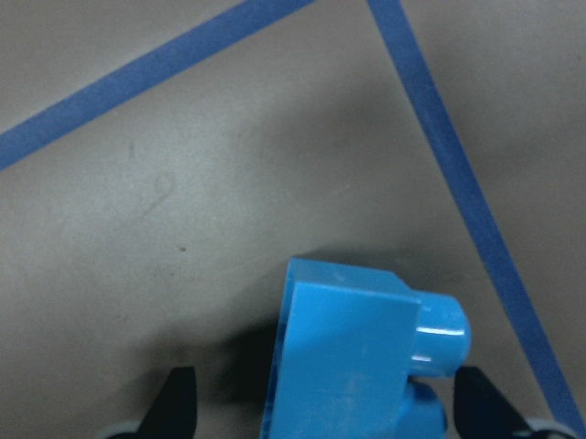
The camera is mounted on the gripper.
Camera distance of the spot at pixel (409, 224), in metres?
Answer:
Approximately 0.155 m.
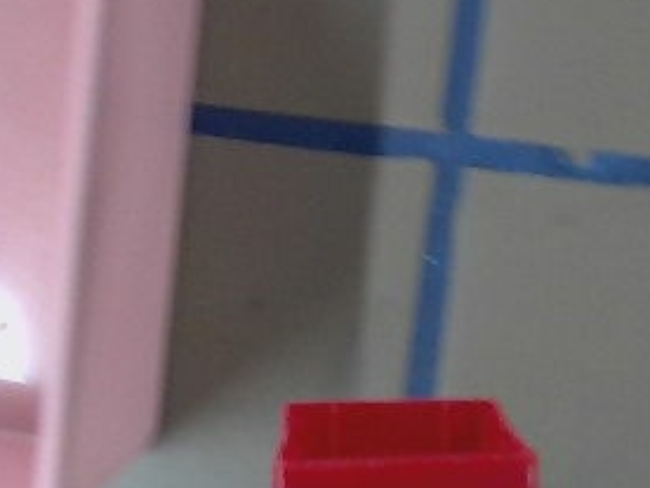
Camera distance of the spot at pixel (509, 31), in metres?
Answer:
Approximately 0.329 m.
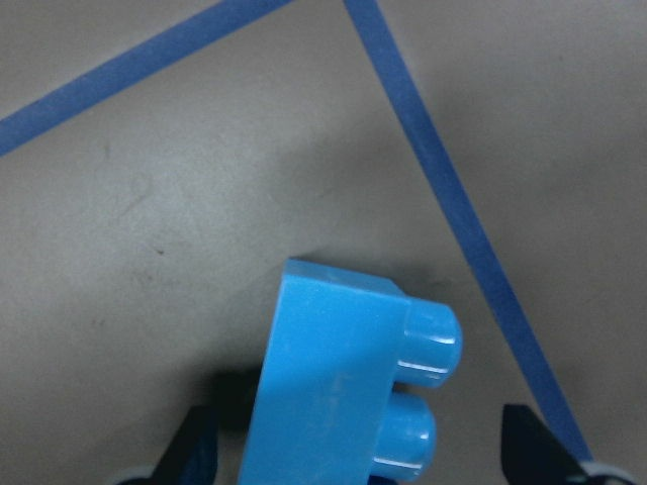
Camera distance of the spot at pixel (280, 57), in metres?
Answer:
Approximately 0.155 m.
